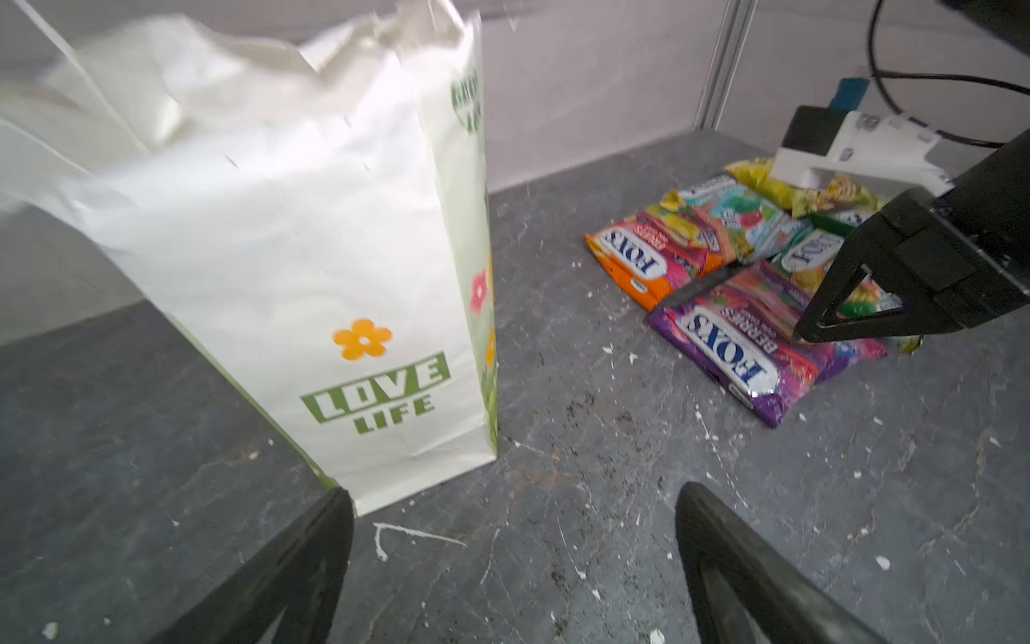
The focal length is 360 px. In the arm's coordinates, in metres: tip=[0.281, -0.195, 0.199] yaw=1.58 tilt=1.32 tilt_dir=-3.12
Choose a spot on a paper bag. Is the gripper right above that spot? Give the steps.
Paper bag: at (311, 251)
Spot straight below the gripper: below the image
Offset right in the image ≈ -0.074 m
Offset up in the image ≈ 0.080 m
Image right, in the arm's axes = (cos(yaw), sin(yaw)) = (cos(1.58), sin(1.58)) = (-0.009, 1.000)
Image up, in the arm's axes = (-sin(yaw), cos(yaw)) = (-1.000, -0.009)
Move = offset right × image right + offset up × image up = -0.074 × (-0.009, 1.000) + 0.080 × (-1.000, -0.009) = (-0.079, -0.075) m
Target = tip + move = (0.281, -0.195) + (-0.079, -0.075) = (0.202, -0.270) m
Length of the move = √((-0.079)² + (-0.075)²) = 0.109 m
Lined up (within 0.02 m)? 0.109 ≥ 0.02, so no
